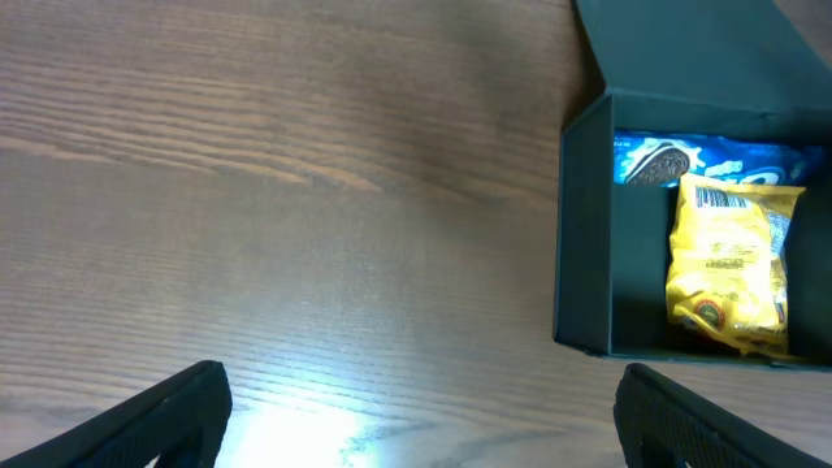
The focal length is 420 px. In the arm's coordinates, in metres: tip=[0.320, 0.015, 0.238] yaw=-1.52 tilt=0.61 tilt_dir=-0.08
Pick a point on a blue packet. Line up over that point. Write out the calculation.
Blue packet: at (657, 156)
Going straight down, the gripper lands at: (388, 322)
Error right in the picture ≈ 0.202 m
Error up in the picture ≈ 0.129 m
Picture right, in the arm's axes = (cos(yaw), sin(yaw)) = (cos(-1.52), sin(-1.52)) = (0.051, -0.999)
Picture up, in the arm's axes = (-sin(yaw), cos(yaw)) = (0.999, 0.051)
Move = error right × picture right + error up × picture up = 0.202 × (0.051, -0.999) + 0.129 × (0.999, 0.051) = (0.139, -0.195) m
Goal = tip + move = (0.320, 0.015) + (0.139, -0.195) = (0.459, -0.180) m
Distance to move = √(0.139² + (-0.195)²) = 0.239 m
Already lined up (within 0.02 m)? 0.239 ≥ 0.02, so no
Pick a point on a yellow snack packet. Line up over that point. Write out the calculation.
Yellow snack packet: at (726, 274)
Going straight down, the gripper lands at: (388, 322)
Error right in the picture ≈ 0.262 m
Error up in the picture ≈ 0.040 m
Picture right, in the arm's axes = (cos(yaw), sin(yaw)) = (cos(-1.52), sin(-1.52)) = (0.051, -0.999)
Picture up, in the arm's axes = (-sin(yaw), cos(yaw)) = (0.999, 0.051)
Move = error right × picture right + error up × picture up = 0.262 × (0.051, -0.999) + 0.040 × (0.999, 0.051) = (0.053, -0.260) m
Goal = tip + move = (0.320, 0.015) + (0.053, -0.260) = (0.373, -0.245) m
Distance to move = √(0.053² + (-0.260)²) = 0.265 m
Already lined up (within 0.02 m)? 0.265 ≥ 0.02, so no
